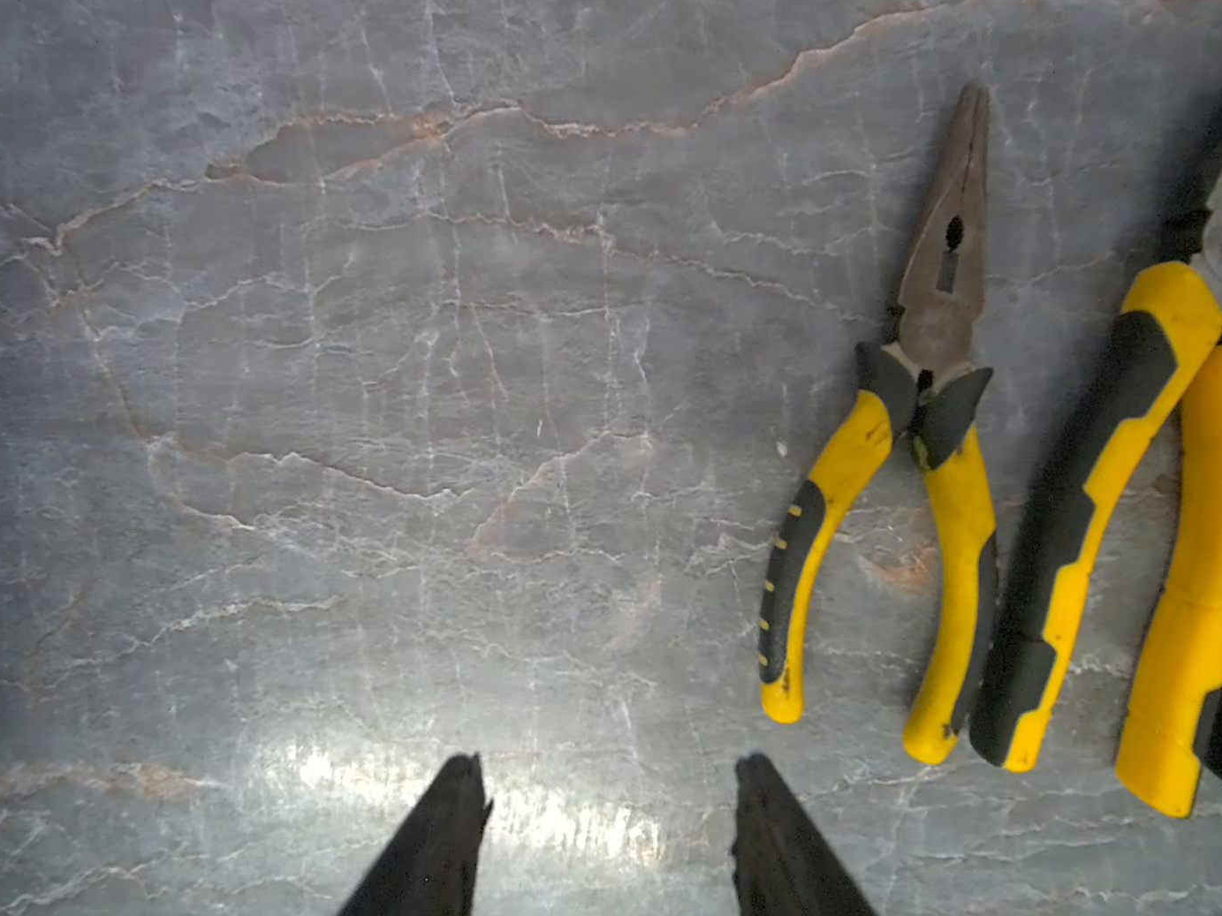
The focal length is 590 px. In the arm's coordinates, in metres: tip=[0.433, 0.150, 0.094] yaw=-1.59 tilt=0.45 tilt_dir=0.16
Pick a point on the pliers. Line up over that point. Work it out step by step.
Pliers: pixel (923, 385)
Going straight down, the gripper lands at: (628, 635)
Gap right in the image ≈ 0.078 m
Gap up in the image ≈ 0.068 m
Image right, in the arm's axes = (cos(yaw), sin(yaw)) = (cos(-1.59), sin(-1.59)) = (-0.019, -1.000)
Image up, in the arm's axes = (-sin(yaw), cos(yaw)) = (1.000, -0.019)
Move = gap right · image right + gap up · image up = 0.078 · (-0.019, -1.000) + 0.068 · (1.000, -0.019) = (0.067, -0.079) m
Target = tip + move = (0.433, 0.150) + (0.067, -0.079) = (0.500, 0.071) m
Length of the move = √(0.067² + (-0.079)²) = 0.104 m
Lined up already (within 0.02 m)? 0.104 ≥ 0.02, so no
